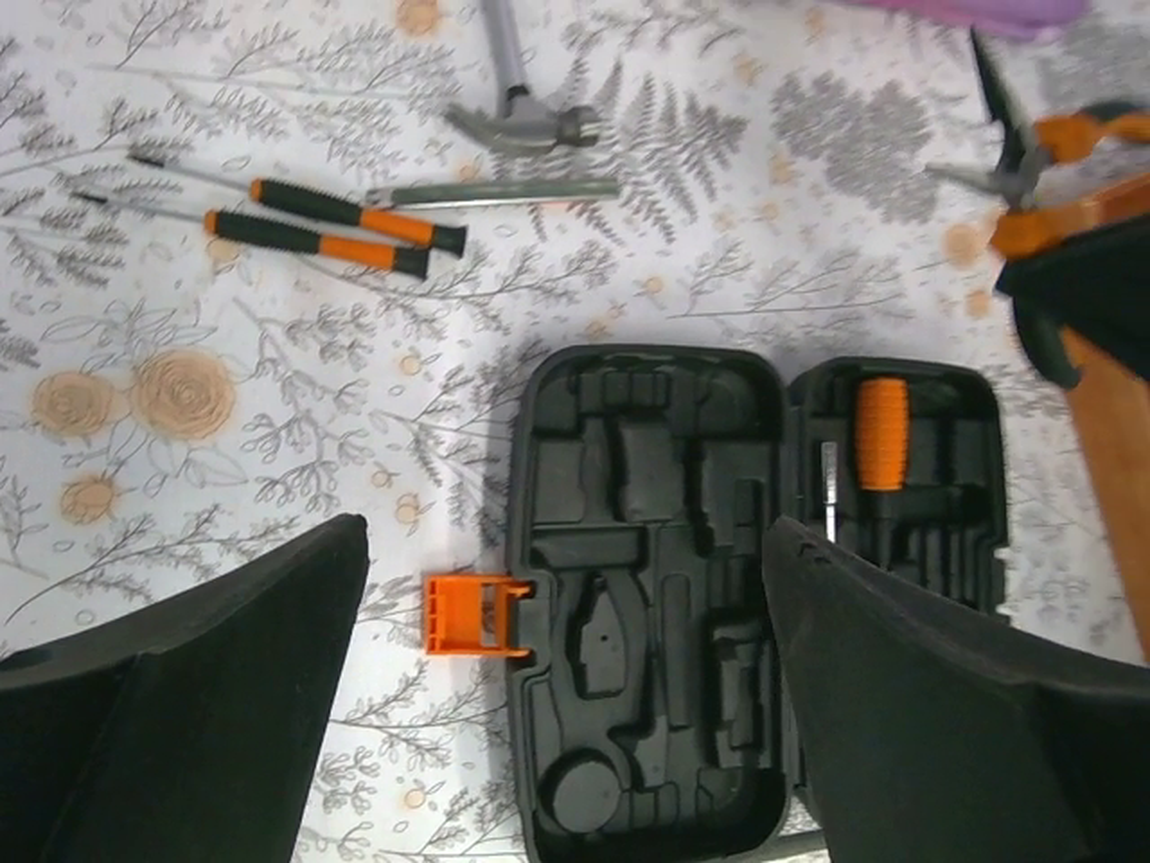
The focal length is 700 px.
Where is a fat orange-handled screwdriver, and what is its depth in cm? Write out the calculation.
Pixel: (884, 400)
Edge pixels: (858, 473), (904, 473)
Size in the image = 904 - 858 = 46 px
Actual size ~ 2.5 cm
Depth = focal length * actual size / size in the image = 700 * 2.5 / 46 = 38.0 cm
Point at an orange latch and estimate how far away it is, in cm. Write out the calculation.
Pixel: (464, 603)
Edge pixels: (424, 613), (508, 615)
Size in the image = sqrt((508 - 424)**2 + (615 - 613)**2) = 84 px
Actual size ~ 3.9 cm
Depth = focal length * actual size / size in the image = 700 * 3.9 / 84 = 32.5 cm
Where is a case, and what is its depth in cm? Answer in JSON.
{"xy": [656, 462], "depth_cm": 33.9}
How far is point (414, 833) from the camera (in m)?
0.322
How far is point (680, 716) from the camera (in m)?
0.354
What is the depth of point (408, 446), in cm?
32.6
